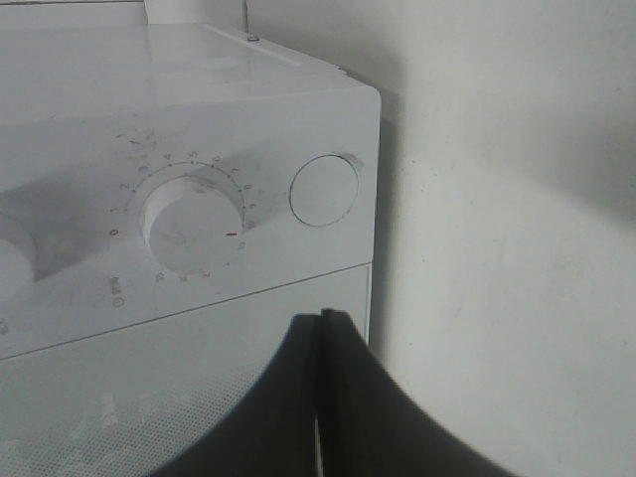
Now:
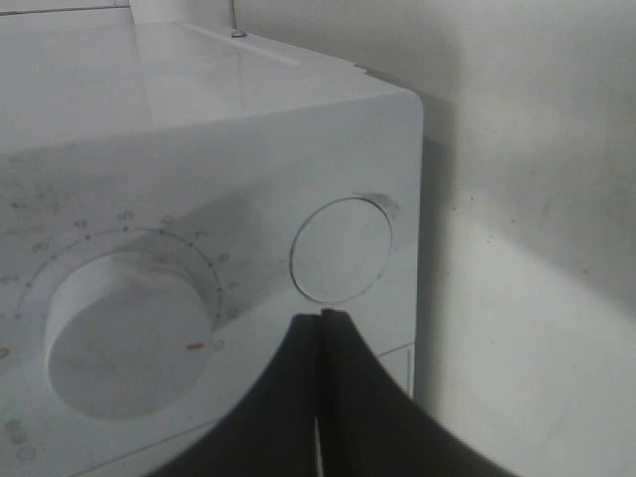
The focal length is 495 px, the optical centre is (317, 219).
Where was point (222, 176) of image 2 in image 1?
[250, 134]
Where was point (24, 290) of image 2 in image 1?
[131, 194]
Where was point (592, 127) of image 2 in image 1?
[473, 114]
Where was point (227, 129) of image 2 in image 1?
[255, 105]
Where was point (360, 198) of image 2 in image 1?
[337, 155]
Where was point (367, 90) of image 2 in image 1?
[344, 85]
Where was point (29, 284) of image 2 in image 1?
[135, 191]
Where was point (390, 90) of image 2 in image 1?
[359, 86]
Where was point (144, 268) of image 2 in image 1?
[203, 185]
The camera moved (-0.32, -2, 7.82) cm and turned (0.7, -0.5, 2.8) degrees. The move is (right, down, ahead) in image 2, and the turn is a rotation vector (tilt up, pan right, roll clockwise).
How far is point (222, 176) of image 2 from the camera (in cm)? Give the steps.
Same point in image 1: (250, 134)
Lens distortion: small
Corrected for the turn = (250, 134) rotated by (-0.7, 0.5, -2.8) degrees = (251, 144)
Shift in y = 144 - 176 = -32 px
Pixels from centre = 144 - 219 = -75 px
Depth = (focal length * move down - pixels from centre * move ahead) / shift = (495 * (-2) - (-75) * 7.82) / (-32) = (-990 - (-586.5)) / (-32) = -403.5 / (-32) = 12.6 cm
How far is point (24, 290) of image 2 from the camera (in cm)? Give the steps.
Same point in image 1: (131, 194)
Lens distortion: small
Corrected for the turn = (131, 194) rotated by (-0.7, 0.5, -2.8) degrees = (135, 209)
Shift in x = 135 - 24 = 111 px
Pixels from centre = 135 - 317 = -182 px
Depth = (focal length * move right - pixels from centre * move ahead) / shift = (495 * (-0.32) - (-182) * 7.82) / 111 = (-158.4 - (-1423.24)) / 111 = 1264.84 / 111 = 11.4 cm
